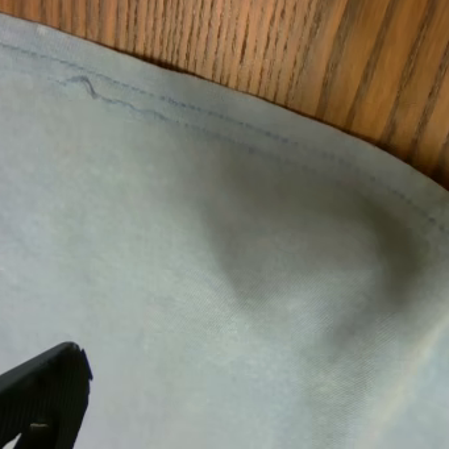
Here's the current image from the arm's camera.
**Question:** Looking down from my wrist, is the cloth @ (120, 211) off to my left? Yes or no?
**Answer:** Yes

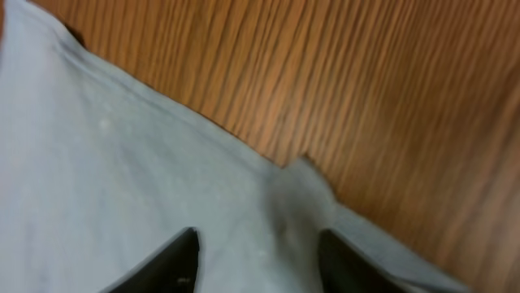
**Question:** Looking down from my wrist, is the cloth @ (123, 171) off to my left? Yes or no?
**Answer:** Yes

